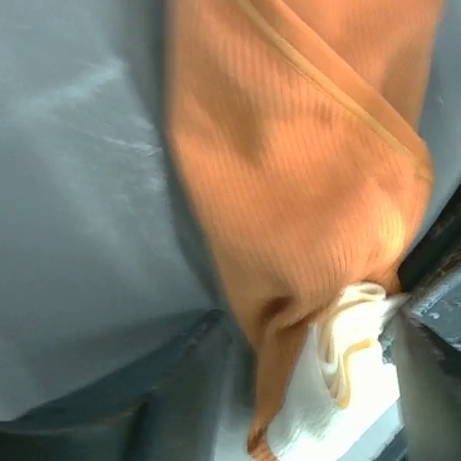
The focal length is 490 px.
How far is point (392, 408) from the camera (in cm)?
21.9
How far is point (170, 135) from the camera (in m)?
0.131
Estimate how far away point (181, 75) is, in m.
0.123
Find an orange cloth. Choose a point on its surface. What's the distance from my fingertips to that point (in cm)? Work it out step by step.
Where the fingertips would meet: at (307, 321), depth ≈ 14.9 cm
Orange cloth: at (299, 55), depth ≈ 12.3 cm
Forward = object depth − fingertip depth = 12.3 − 14.9 = -2.6 cm
Right of the fingertips ≈ -0.2 cm
Down from the fingertips ≈ -7.0 cm
Straight-line distance = √(forward² + right² + down²) = √((-2.6)² + (-0.2)² + (-7.0)²) = 7.5 cm
